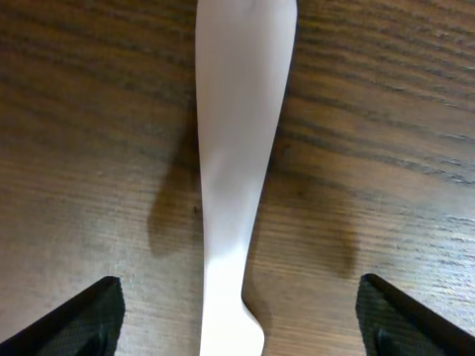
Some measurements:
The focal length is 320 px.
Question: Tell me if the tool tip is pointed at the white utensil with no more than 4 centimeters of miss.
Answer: no

